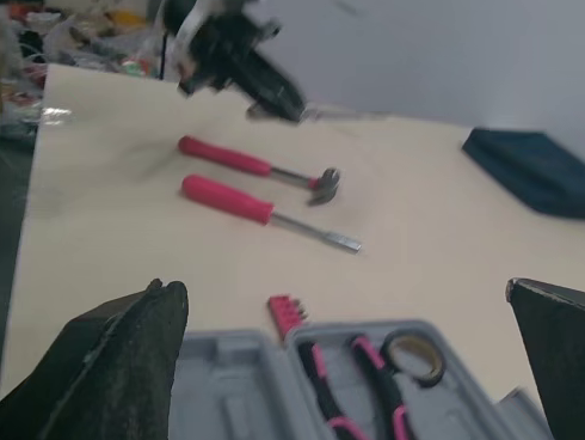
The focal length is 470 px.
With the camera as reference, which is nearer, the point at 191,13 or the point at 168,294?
the point at 168,294

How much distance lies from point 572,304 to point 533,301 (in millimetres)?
13

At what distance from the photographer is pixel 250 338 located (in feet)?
0.96

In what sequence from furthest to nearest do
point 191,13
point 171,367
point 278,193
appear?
point 278,193, point 191,13, point 171,367

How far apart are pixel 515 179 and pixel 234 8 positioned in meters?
0.53

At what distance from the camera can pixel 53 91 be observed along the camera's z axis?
1.910 feet

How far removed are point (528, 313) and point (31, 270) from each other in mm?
333

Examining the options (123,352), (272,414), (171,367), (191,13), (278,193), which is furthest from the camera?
(278,193)

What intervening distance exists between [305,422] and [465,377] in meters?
0.13

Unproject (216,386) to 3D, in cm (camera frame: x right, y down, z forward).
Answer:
(-4.3, 9.5, 27.0)

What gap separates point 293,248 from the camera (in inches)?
16.89

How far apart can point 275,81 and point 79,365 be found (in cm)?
35.7

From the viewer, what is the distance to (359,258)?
1.457 ft

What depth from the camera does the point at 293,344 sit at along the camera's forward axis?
0.975 ft

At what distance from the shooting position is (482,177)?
74.0 cm

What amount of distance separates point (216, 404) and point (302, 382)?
0.167 feet

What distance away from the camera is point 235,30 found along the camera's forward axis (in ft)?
1.26

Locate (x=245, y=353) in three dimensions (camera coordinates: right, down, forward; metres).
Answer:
(-0.028, 0.081, 0.287)

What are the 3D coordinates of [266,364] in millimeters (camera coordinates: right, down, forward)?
(-15, 86, 281)

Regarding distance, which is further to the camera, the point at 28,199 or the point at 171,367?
the point at 28,199

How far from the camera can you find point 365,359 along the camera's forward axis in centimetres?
30.5

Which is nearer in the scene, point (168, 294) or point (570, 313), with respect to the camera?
point (570, 313)

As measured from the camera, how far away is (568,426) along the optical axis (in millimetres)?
75
